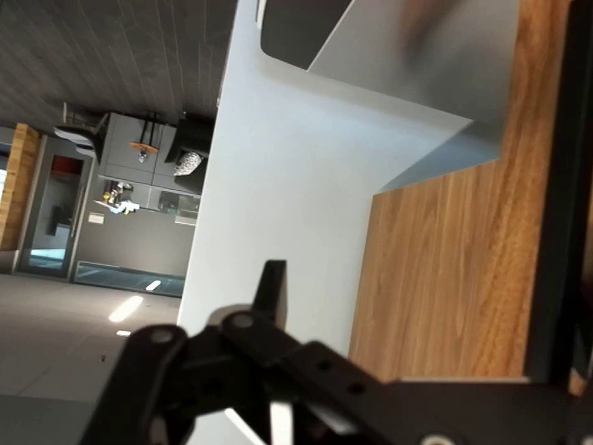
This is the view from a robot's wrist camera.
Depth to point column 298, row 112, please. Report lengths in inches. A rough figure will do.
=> About 33in
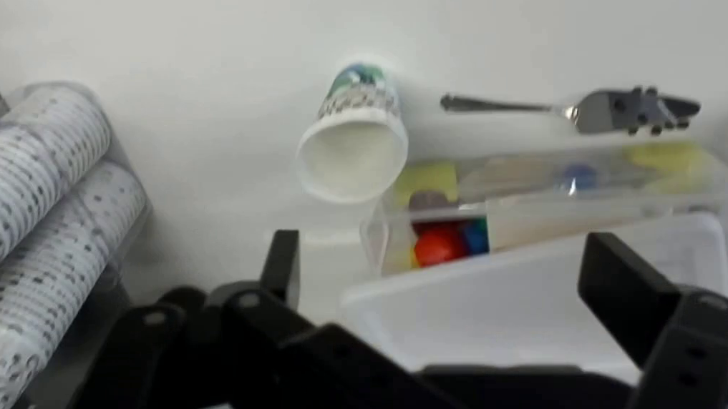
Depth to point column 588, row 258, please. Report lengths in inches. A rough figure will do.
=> About 6in
